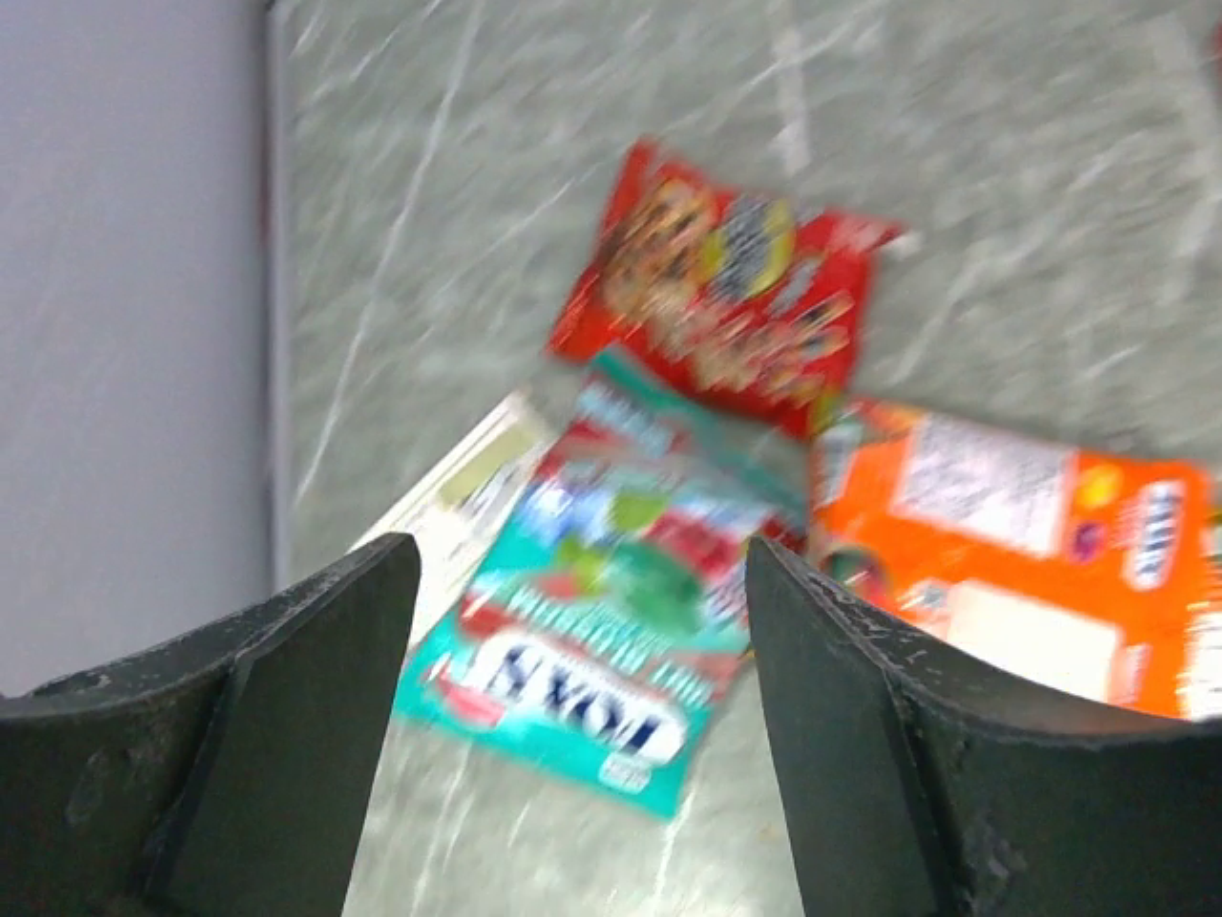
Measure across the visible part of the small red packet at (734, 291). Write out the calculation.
Actual span ≈ 13.2 cm
Edges: (597, 245), (857, 333)
Apparent span = sqrt((857 - 597)^2 + (333 - 245)^2) = 274 px
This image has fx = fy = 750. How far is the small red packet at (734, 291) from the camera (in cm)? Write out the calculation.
Distance from the camera = focal length * actual span / apparent span = 750 * 13.2 / 274 = 36.1 cm
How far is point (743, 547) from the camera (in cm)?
31.6
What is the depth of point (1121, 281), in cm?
34.9
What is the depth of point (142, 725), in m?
0.06
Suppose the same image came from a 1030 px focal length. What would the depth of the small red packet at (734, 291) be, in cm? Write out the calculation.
Distance from the camera = focal length * actual span / apparent span = 1030 * 13.2 / 274 = 49.6 cm
